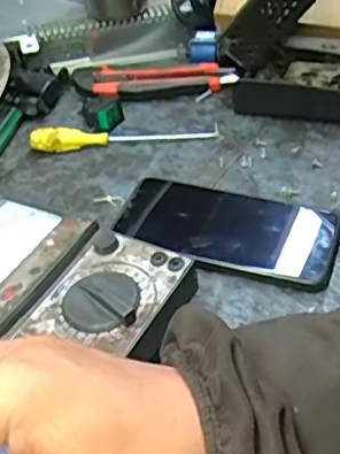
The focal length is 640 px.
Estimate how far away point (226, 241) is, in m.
0.470
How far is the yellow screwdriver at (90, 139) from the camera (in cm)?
57.4
